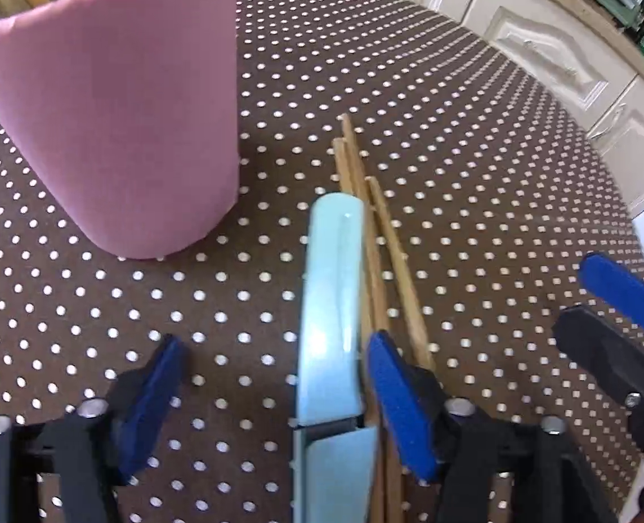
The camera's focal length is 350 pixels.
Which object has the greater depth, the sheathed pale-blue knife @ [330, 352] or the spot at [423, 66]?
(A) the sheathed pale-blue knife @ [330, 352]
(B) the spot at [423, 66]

B

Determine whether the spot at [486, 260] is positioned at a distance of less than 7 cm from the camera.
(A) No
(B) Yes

A

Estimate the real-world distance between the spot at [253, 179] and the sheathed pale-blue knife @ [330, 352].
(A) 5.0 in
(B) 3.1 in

B

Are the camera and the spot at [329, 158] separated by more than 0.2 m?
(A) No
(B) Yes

A

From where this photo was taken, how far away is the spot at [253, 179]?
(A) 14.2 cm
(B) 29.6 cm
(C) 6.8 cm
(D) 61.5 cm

A

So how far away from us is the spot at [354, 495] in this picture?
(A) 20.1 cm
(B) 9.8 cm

B

